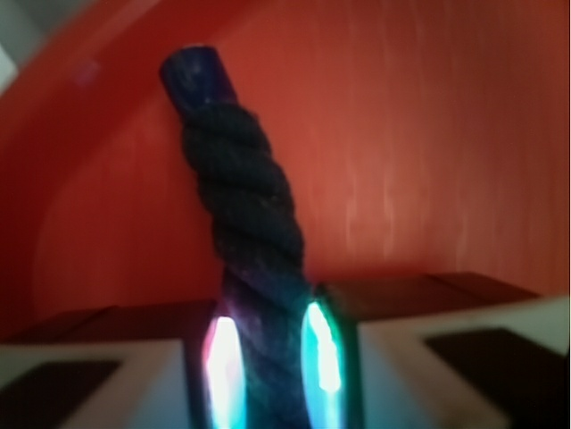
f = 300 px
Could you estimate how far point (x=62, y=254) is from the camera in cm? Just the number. 7.0
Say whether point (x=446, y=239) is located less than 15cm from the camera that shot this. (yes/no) Yes.
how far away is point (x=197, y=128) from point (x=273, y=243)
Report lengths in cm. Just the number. 2.9
